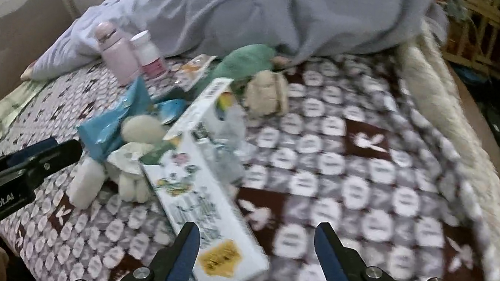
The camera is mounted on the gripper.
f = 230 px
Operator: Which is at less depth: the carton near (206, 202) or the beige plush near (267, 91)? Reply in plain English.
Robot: The carton.
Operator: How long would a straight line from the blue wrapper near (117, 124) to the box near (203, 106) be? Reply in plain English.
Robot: They're about 120 millimeters apart.
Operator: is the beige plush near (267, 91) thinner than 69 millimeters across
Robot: Yes
